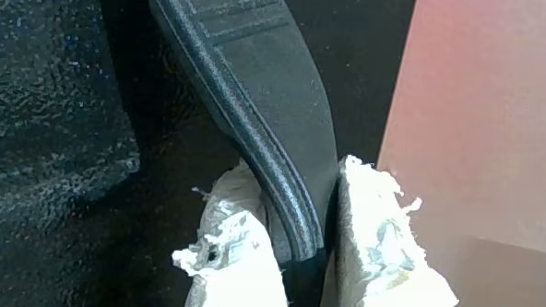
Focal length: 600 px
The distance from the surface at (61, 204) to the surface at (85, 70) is 0.025m.
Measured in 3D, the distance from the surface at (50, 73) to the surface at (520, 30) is 0.301m.
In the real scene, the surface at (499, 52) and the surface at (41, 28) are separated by 0.310m, point to point.
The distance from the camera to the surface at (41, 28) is 0.089m.
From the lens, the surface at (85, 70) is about 0.097m away.
